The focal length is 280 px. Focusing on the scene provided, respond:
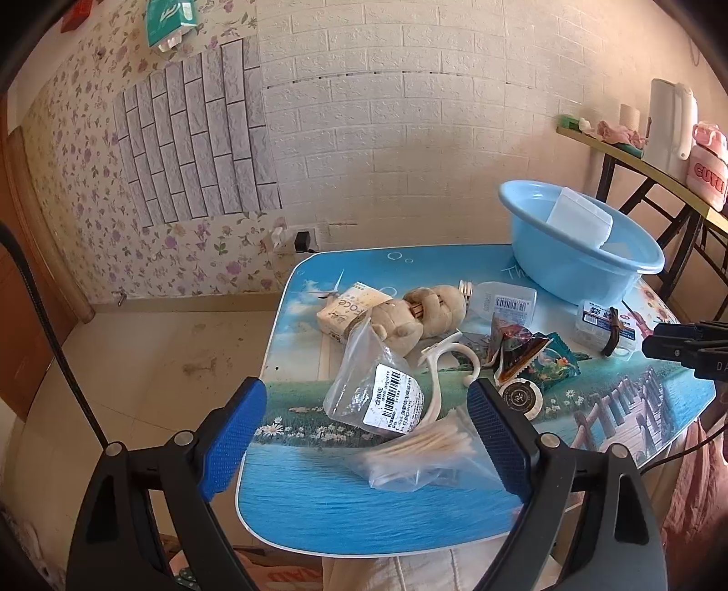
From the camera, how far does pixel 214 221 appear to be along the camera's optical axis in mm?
862

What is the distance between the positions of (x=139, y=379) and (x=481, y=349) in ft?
4.126

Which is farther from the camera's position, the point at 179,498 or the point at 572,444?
the point at 572,444

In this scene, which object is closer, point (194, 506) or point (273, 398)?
point (194, 506)

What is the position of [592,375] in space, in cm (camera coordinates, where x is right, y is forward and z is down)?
(21.9, 19.8, 6.9)

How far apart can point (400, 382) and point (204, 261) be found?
1.066 metres

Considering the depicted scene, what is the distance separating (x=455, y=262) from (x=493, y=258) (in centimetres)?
6.0

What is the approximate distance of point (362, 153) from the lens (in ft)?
2.360

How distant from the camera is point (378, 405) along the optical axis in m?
0.160

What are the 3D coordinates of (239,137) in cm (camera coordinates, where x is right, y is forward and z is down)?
(-38.2, 67.4, -50.2)

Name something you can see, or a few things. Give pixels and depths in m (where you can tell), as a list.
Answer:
- table [319,509]: 0.145 m
- plush toy [419,314]: 0.222 m
- barcode label [378,391]: 0.163 m
- white plastic hook [435,383]: 0.206 m
- green snack packet [553,362]: 0.205 m
- tissue pack [348,309]

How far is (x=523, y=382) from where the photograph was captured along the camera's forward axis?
195mm

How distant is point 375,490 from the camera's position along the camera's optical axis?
0.155m

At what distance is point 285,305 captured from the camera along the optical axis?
0.311m

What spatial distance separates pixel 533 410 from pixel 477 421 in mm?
121

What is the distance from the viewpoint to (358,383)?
159mm

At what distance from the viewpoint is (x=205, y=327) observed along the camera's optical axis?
3.516 feet

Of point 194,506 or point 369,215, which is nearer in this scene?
point 194,506
